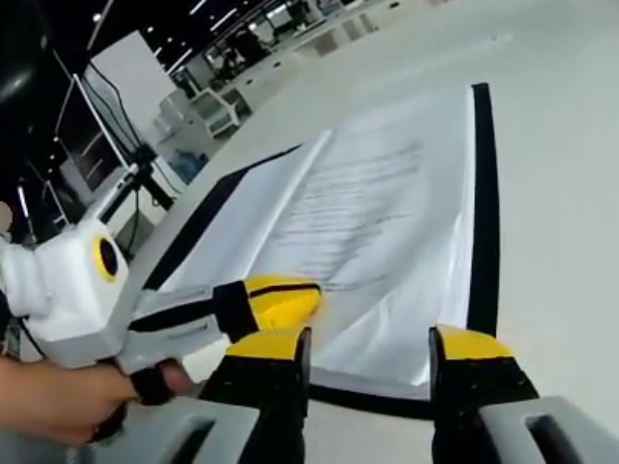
- Estimate the distance that separates pixel 221,160 and pixel 249,304. Answer in cm.
= 59.0
- Is pixel 400,248 out past 40 centimetres from the camera? Return a boolean.
= False
- Depth reading at pixel 221,160? Answer in cm.
= 71.9
- Of the two, pixel 380,23 and pixel 380,226, which one is farther back?
= pixel 380,23
- what is distance between pixel 320,341 and pixel 380,23
Answer in cm.
= 241.1
- What distance separates pixel 320,341 from the camera? Answer in cm.
= 17.9
- Verify: pixel 249,304 has smaller depth from the camera than pixel 246,106. Return a boolean.
= True
